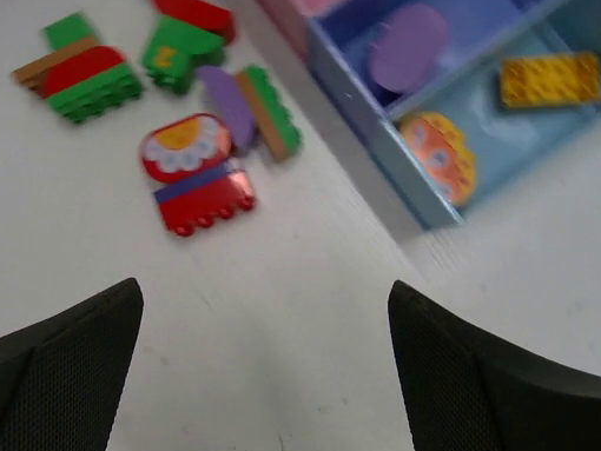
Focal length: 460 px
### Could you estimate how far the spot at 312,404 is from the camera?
32.7 cm

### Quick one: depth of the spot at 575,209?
33.7 cm

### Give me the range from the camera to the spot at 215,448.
32.5 cm

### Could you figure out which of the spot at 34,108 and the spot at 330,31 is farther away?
the spot at 34,108

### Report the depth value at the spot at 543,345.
32.8 cm

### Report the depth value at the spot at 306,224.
33.9 cm

